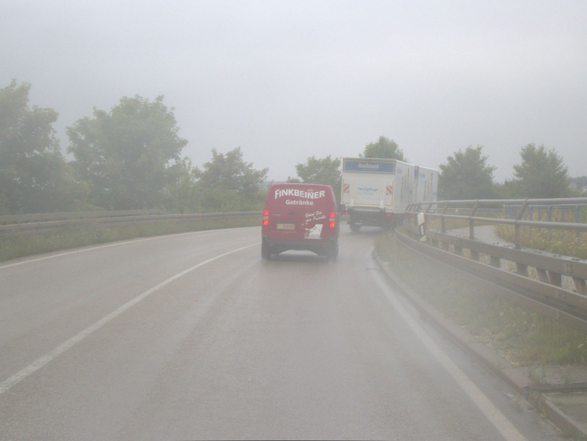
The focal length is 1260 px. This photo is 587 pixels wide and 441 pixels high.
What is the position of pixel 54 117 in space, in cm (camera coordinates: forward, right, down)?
(4225, -805, -343)

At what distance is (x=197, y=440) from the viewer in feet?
26.6

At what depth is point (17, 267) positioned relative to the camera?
1033 inches

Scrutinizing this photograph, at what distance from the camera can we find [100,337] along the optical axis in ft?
46.6

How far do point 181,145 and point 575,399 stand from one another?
161ft

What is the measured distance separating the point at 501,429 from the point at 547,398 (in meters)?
0.91

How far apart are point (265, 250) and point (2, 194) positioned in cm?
1412

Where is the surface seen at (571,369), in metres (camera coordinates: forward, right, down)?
(10.66, 2.35, 1.25)

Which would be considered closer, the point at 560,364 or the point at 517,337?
the point at 560,364

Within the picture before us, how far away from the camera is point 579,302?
11050 mm

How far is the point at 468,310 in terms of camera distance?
52.0ft

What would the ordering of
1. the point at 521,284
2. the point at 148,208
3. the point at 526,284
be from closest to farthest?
the point at 521,284, the point at 526,284, the point at 148,208

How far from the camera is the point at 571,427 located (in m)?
8.22

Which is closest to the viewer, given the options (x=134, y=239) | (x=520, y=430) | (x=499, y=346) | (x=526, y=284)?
(x=520, y=430)

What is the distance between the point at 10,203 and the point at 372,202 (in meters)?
21.7

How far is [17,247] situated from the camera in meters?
28.7

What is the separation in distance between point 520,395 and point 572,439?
6.92 feet

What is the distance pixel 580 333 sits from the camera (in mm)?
10646

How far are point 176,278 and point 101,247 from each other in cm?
1189

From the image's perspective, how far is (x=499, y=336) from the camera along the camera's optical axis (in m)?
13.6

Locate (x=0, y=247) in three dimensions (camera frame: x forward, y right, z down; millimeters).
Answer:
(28765, -6733, 609)

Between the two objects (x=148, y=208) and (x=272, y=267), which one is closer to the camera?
(x=272, y=267)
